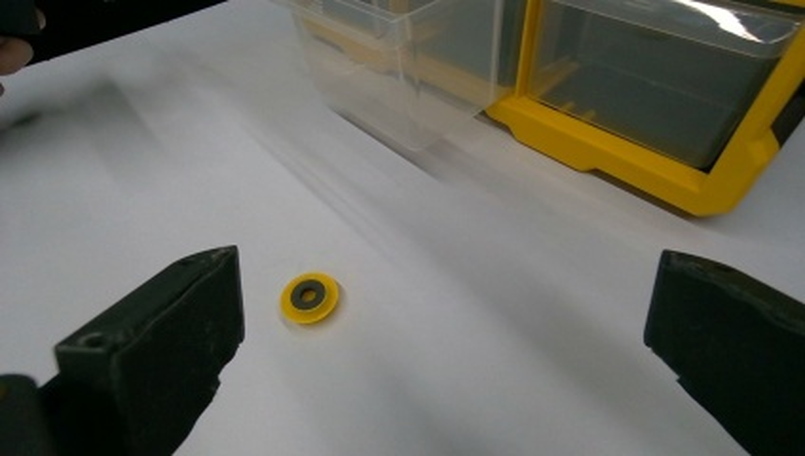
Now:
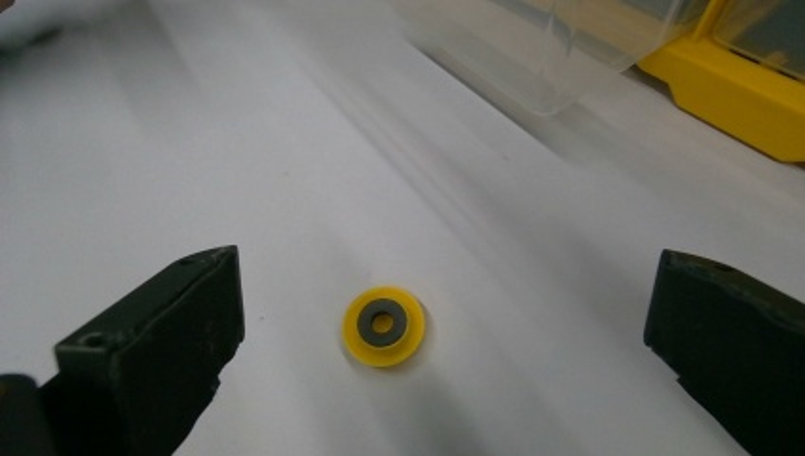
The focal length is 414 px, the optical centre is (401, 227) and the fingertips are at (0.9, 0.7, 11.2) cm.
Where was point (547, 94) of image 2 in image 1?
[416, 132]
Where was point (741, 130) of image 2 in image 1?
[555, 153]
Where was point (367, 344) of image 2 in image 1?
[297, 309]
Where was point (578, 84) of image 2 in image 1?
[439, 124]
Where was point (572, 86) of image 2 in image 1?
[434, 125]
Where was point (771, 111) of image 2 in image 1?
[566, 139]
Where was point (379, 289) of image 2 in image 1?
[307, 274]
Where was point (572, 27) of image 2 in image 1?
[418, 79]
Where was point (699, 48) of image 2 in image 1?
[521, 102]
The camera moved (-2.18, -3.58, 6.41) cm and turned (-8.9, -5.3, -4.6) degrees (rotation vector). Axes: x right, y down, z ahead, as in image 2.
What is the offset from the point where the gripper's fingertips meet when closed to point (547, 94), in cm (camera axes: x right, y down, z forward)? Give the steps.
Match in image 1: (416, 132)
Lens distortion: small
Corrected for the turn = (416, 132) rotated by (8.9, 5.3, 4.6) degrees = (467, 63)
Parallax in x = 467 − 547 = -80 px
Pixels from centre = 467 − 401 = 66 px
Depth = (focal length × move right − pixels from centre × move ahead) ÷ parallax = (414 × (-2.18) − 66 × 6.41) ÷ (-80) = (-902.52 − 423.06) ÷ (-80) = -1325.58 ÷ (-80) = 16.6 cm
Right of the camera = (x − centre x) × depth ÷ focal length = (547 − 401) × 16.6 ÷ 414 = 5.9 cm
Down from the camera = (y − centre y) × depth ÷ focal length = (94 − 227) × 16.6 ÷ 414 = -5.3 cm
From the fingertips = (right, down, depth) − fingertips = (5.9, -5.3, 16.6) − (0.9, 0.7, 11.2) = (5.0, -6.0, 5.4) cm
Is that point where the fingertips would close? no
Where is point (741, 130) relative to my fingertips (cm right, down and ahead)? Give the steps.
Match in image 1: (555, 153)
Lens distortion: small
Corrected for the turn = (555, 153) rotated by (8.9, 5.3, 4.6) degrees = (616, 95)
Parallax in x = 616 − 741 = -125 px
Pixels from centre = 616 − 401 = 215 px
Depth = (focal length × move right − pixels from centre × move ahead) ÷ parallax = (414 × (-2.18) − 215 × 6.41) ÷ (-125) = (-902.52 − 1378.15) ÷ (-125) = -2280.67 ÷ (-125) = 18.2 cm
Right of the camera ≈ 15.1 cm
Down from the camera ≈ -4.3 cm
From the fingertips = (right, down, depth) − fingertips = (15.1, -4.3, 18.2) − (0.9, 0.7, 11.2) = (14.2, -5.0, 7.0) cm
Is that point where the fingertips would close? no
